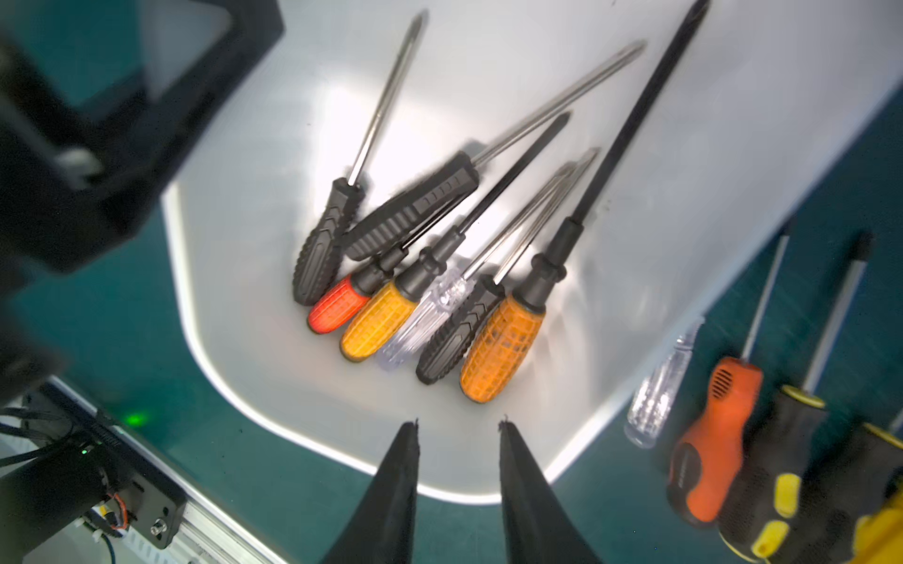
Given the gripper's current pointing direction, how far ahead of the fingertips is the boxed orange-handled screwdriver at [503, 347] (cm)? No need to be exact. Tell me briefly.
The approach-axis offset between the TCP and the boxed orange-handled screwdriver at [503, 347] is 6 centimeters.
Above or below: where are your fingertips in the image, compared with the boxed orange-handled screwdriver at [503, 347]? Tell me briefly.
The fingertips appear below the boxed orange-handled screwdriver at [503, 347] in the image.
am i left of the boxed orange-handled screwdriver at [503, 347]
Yes.
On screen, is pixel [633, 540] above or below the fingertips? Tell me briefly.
In the photo, pixel [633, 540] is below the fingertips.
